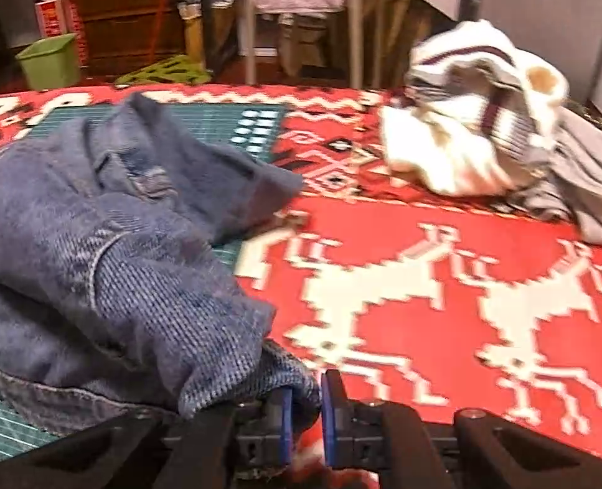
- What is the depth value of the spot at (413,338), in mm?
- 260 mm
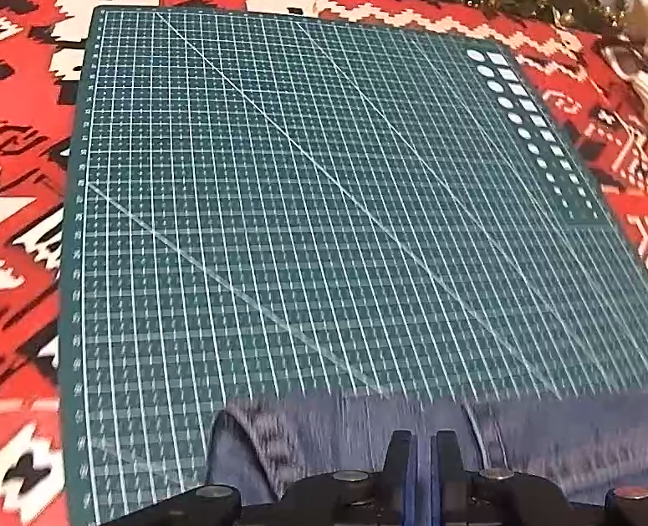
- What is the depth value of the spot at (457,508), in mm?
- 103 mm
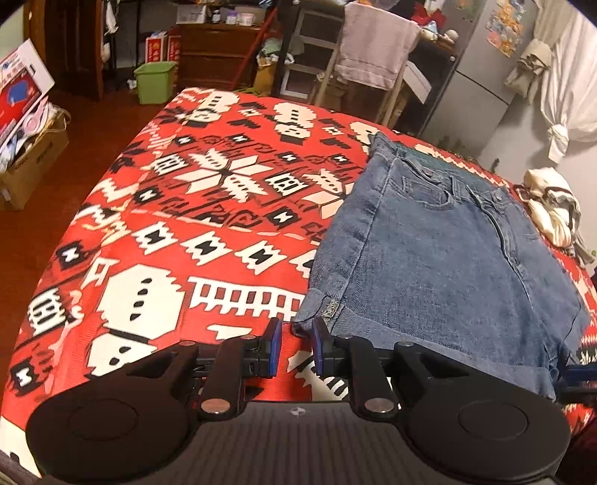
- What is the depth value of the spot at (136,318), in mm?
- 160 mm
